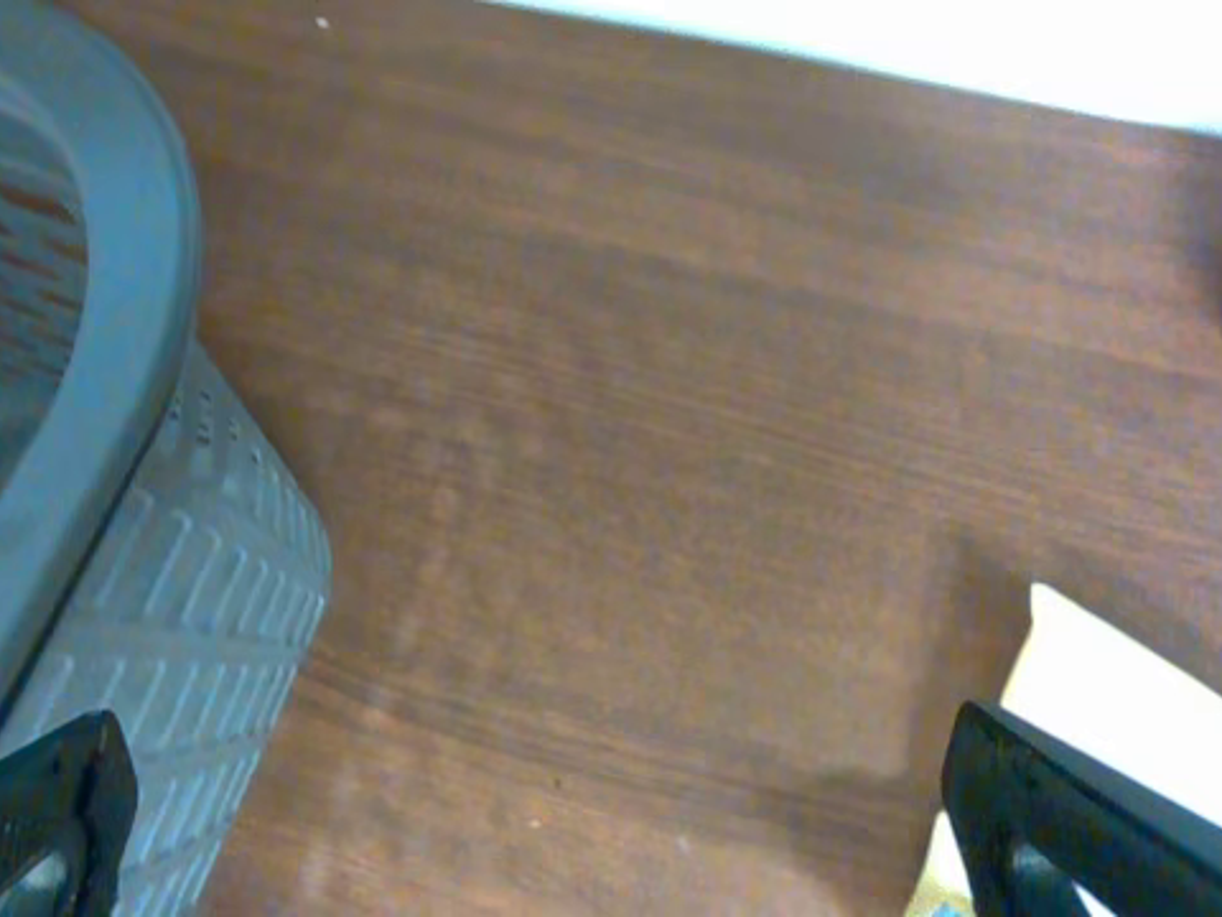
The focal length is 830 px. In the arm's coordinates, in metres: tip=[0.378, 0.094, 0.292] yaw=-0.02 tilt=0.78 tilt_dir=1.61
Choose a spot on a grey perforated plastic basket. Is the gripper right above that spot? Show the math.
Grey perforated plastic basket: pixel (29, 543)
Where the gripper would land: (581, 739)
Offset right in the image ≈ -0.084 m
Offset up in the image ≈ 0.030 m
Image right, in the arm's axes = (cos(yaw), sin(yaw)) = (cos(-0.02), sin(-0.02)) = (1.000, -0.020)
Image up, in the arm's axes = (-sin(yaw), cos(yaw)) = (0.020, 1.000)
Move = offset right · image right + offset up · image up = -0.084 · (1.000, -0.020) + 0.030 · (0.020, 1.000) = (-0.083, 0.032) m
Target = tip + move = (0.378, 0.094) + (-0.083, 0.032) = (0.295, 0.126) m
Length of the move = √((-0.083)² + 0.032²) = 0.089 m
Lined up (within 0.02 m)? 0.089 ≥ 0.02, so no
